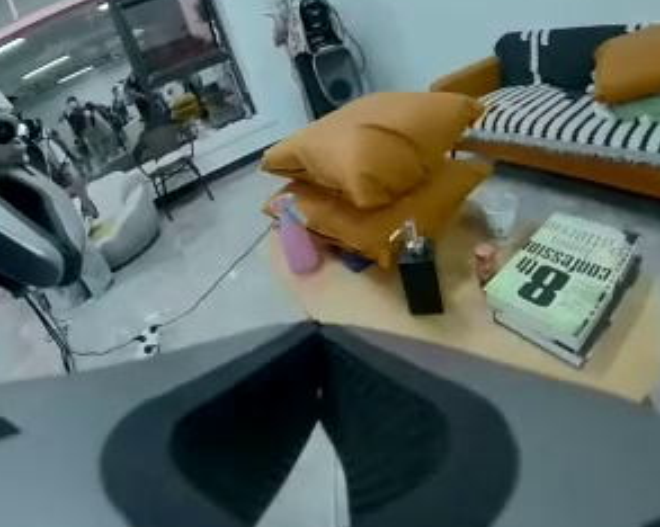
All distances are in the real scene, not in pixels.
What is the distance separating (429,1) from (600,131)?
1.66 m

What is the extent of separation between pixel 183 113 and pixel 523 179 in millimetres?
2977

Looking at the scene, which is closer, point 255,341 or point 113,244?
point 255,341

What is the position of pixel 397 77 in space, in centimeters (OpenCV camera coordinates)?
(60.7, -159.3, 262.1)

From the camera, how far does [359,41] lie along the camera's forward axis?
2752mm

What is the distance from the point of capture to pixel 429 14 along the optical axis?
1.95 metres

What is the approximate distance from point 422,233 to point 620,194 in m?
1.23

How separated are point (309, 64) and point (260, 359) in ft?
8.27

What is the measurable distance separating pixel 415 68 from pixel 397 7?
0.52 meters

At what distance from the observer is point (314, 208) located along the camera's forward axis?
801 mm

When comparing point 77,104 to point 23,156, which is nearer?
point 23,156

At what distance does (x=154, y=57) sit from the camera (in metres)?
2.61

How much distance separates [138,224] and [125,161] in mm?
983

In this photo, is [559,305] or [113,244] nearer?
[559,305]

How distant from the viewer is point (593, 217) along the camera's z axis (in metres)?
1.22

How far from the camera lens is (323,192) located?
0.80m

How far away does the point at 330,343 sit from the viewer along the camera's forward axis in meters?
0.11

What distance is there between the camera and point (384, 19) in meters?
2.32

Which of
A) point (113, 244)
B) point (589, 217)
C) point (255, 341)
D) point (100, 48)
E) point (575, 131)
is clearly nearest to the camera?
point (255, 341)

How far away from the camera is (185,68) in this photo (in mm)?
2743

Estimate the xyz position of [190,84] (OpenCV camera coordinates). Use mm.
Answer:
(-1391, -1684, 2843)

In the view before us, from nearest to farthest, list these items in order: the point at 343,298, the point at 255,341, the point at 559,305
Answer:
1. the point at 255,341
2. the point at 559,305
3. the point at 343,298

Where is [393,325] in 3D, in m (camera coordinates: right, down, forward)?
(0.116, 0.117, 0.647)
